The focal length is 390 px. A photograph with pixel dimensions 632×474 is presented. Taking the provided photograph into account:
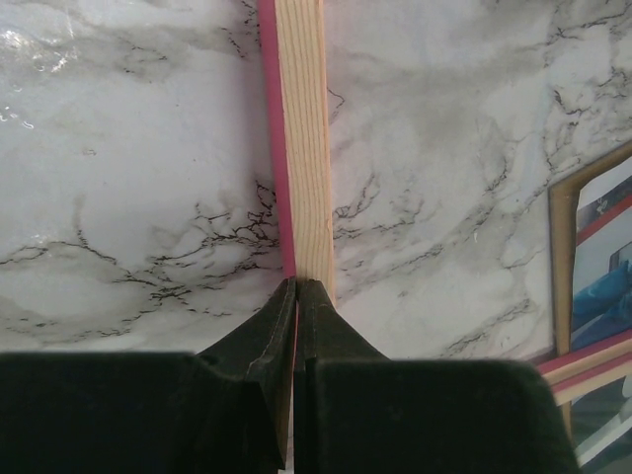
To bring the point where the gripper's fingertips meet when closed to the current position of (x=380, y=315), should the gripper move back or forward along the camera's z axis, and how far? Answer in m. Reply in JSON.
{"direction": "forward", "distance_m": 0.056}

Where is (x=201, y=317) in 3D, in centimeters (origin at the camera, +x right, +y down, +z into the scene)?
(-5.0, 3.3, 16.6)

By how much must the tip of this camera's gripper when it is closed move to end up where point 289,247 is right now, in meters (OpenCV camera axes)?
(-0.005, -0.016, 0.006)

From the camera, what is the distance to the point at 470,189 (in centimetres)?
19.6

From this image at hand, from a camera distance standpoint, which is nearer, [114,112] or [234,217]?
[114,112]

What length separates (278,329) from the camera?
94 mm

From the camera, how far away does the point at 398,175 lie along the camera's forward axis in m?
0.177

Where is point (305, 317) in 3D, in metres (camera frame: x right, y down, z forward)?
(-0.003, 0.020, 0.103)

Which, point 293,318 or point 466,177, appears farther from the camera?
point 466,177

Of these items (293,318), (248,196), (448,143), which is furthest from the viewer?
(448,143)

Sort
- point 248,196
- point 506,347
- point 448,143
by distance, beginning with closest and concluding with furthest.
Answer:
point 248,196 < point 448,143 < point 506,347

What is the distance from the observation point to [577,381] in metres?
0.282

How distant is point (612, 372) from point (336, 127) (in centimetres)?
29.6

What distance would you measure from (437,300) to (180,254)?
0.141 metres

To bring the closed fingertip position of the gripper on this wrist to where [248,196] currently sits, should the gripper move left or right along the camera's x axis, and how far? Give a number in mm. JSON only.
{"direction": "left", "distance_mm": 22}

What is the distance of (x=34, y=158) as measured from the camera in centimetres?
12.2

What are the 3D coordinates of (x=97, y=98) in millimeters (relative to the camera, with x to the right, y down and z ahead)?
(-71, -46, 123)

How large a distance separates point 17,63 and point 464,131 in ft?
0.563

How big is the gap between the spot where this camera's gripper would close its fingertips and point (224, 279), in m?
0.036

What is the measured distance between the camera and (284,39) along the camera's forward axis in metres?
0.129

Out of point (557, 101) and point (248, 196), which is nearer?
point (248, 196)

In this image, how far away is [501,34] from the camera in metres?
0.169

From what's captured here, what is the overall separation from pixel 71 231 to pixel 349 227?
109 millimetres

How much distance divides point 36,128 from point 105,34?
0.120 feet

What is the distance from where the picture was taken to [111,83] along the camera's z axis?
12.3 cm

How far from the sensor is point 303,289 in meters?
0.130

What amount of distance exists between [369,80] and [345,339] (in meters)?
0.111
